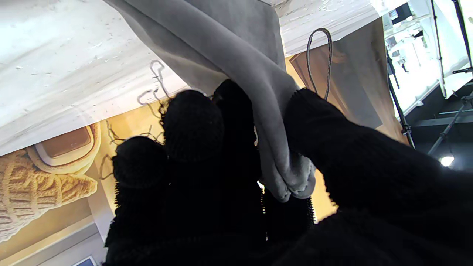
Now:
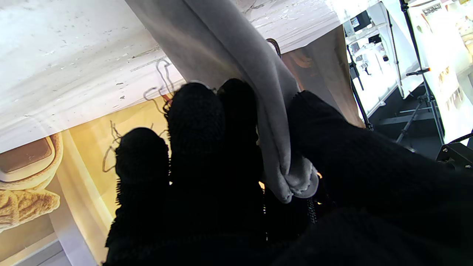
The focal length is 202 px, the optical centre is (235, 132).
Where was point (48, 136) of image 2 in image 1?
[88, 126]
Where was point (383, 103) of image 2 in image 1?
[421, 103]
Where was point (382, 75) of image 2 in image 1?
[421, 72]
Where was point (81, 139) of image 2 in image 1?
[117, 129]
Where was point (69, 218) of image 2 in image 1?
[104, 202]
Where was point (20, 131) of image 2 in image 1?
[65, 120]
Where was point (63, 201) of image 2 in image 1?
[99, 186]
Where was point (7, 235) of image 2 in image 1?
[51, 214]
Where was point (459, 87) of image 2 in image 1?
out of view
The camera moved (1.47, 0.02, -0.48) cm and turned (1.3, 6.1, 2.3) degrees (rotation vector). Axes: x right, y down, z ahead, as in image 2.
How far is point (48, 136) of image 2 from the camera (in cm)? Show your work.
Match in image 1: (88, 126)
Lens distortion: small
Corrected for the turn = (88, 126) rotated by (-1.3, -6.1, -2.3) degrees = (52, 137)
Disparity in x = 52 - 48 = 4 px, too small to triangulate
Estimated depth ~ 42.5 cm
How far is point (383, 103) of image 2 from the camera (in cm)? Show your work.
Match in image 1: (421, 103)
Lens distortion: small
Corrected for the turn = (421, 103) rotated by (-1.3, -6.1, -2.3) degrees = (383, 104)
Disparity in y = 104 - 103 = 1 px, too small to triangulate
Estimated depth ~ 447.0 cm
